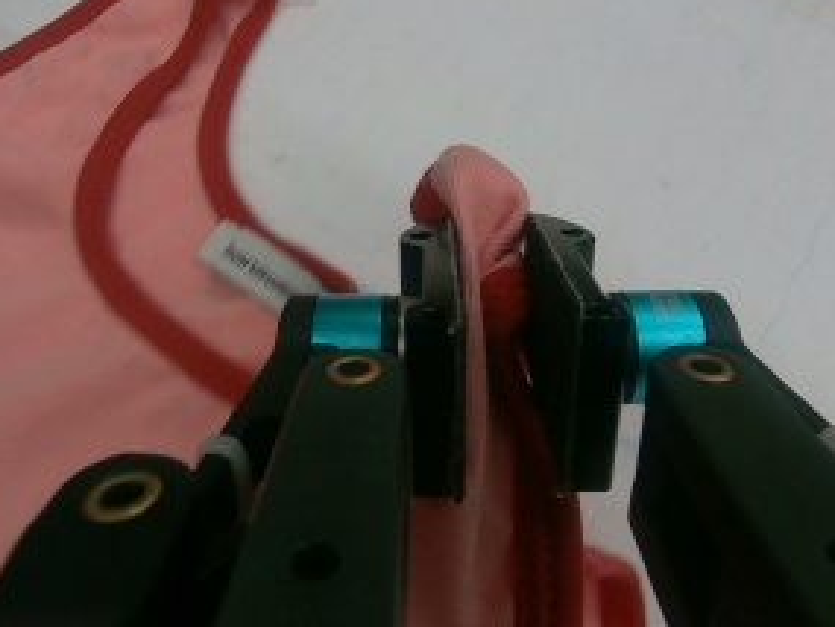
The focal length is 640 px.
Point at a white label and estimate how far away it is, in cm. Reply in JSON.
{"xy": [253, 268], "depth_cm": 18.5}
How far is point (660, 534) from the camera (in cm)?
7.0
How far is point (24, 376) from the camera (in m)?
0.172
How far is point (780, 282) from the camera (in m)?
0.178
